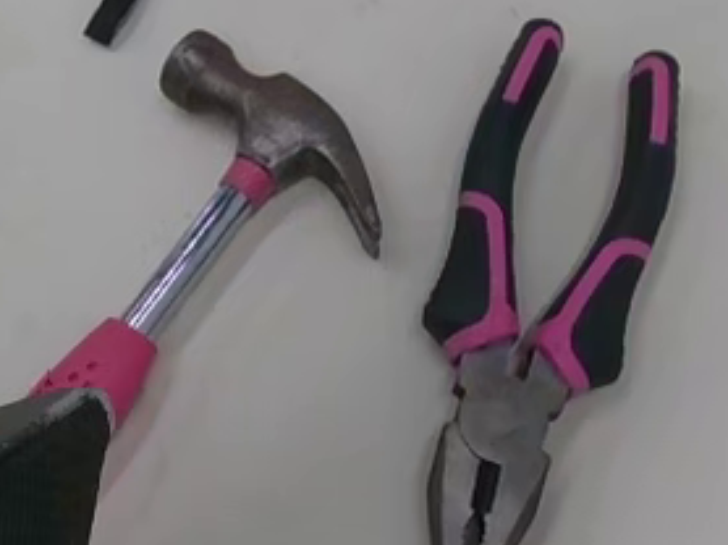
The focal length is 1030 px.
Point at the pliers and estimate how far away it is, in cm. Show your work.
Pixel: (517, 378)
Edge pixels: (431, 296), (625, 349)
Apparent size = sqrt((625 - 431)^2 + (349 - 296)^2) = 201 px
True size: about 4.7 cm
Distance from the camera = focal length * true size / apparent size = 1030 * 4.7 / 201 = 24.1 cm
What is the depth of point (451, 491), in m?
0.23
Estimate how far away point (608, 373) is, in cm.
23.8
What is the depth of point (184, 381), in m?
0.24
